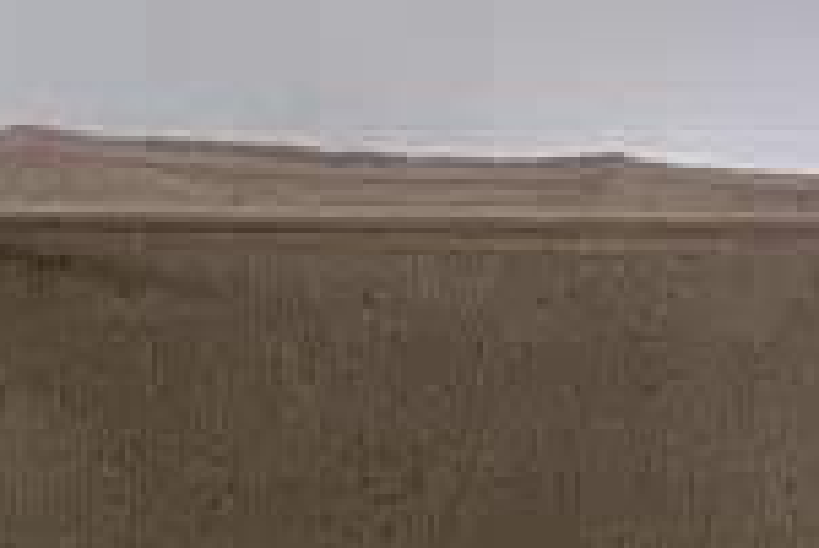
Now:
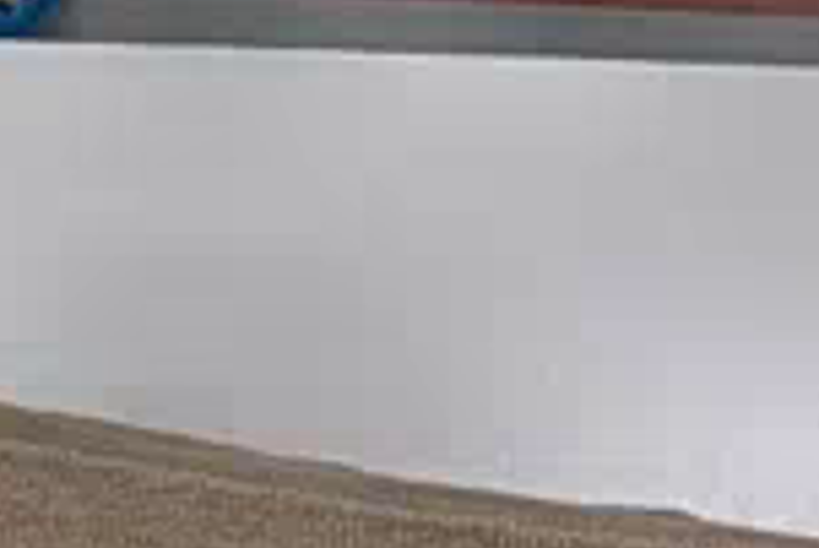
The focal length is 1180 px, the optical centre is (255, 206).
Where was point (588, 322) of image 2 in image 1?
out of view
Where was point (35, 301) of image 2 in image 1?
out of view
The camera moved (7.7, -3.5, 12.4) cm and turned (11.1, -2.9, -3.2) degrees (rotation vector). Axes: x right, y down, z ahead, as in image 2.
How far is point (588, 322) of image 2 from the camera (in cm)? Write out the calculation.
Same point in image 1: out of view, so can't triangulate
Estimated depth ≈ 31.5 cm
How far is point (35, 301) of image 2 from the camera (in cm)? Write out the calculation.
Same point in image 1: out of view, so can't triangulate
Estimated depth ≈ 30.9 cm
